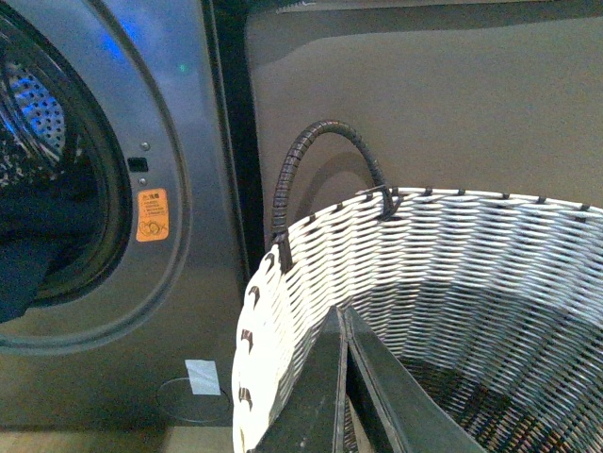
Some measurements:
### Depth estimate for the dark handle at (328, 126), please. [centimeters] A rough figure will do. Leave out the unit.
33

### Give the 3D distance separating the white woven basket at (443, 274) and the dark handle at (328, 126). [centimeters] A rough figure will do. Leave out the unit.
24

### Which one is more distant from the lens: the white woven basket at (443, 274) or the surface at (338, 214)?
white woven basket at (443, 274)

### Looking at this photo, what's the depth of the surface at (355, 278) in centimeters? A rough figure will do. Leave out the unit.
43

### What is the distance between the camera and the surface at (459, 222) in centimeters? A rough figure will do. Leave out the unit.
42

### Measure how far the surface at (358, 185) and the surface at (459, 222) are from each other. [centimeters] A rough figure will do. Leave out the unit.
12

### What distance separates the surface at (358, 185) from the camera in centimeters? A rough figure will do. Leave out the unit.
42

### Quick check: how far is the surface at (270, 256) from the surface at (355, 278) in centimeters? A rough figure will do. Leave out the unit.
16

